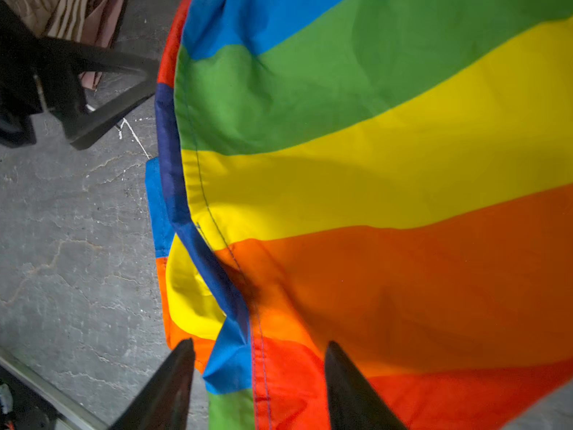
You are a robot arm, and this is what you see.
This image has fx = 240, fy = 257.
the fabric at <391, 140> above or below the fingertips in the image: Above.
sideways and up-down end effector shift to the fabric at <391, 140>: Right: 0.081 m, then up: 0.057 m.
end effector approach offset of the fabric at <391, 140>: 0.088 m.
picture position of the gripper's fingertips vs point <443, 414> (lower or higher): Higher.
